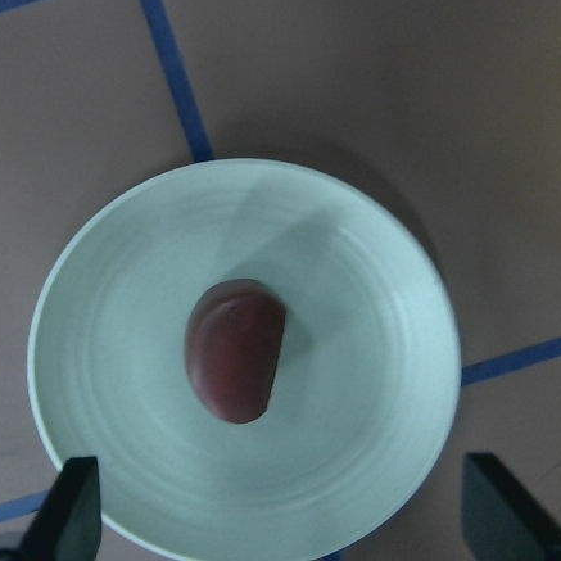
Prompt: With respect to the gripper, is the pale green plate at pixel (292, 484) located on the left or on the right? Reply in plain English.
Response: Right, no doubt.

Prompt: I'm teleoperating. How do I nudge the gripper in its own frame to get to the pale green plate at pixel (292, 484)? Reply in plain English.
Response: You'd move 19 mm to the right, 76 mm down and 139 mm forward.

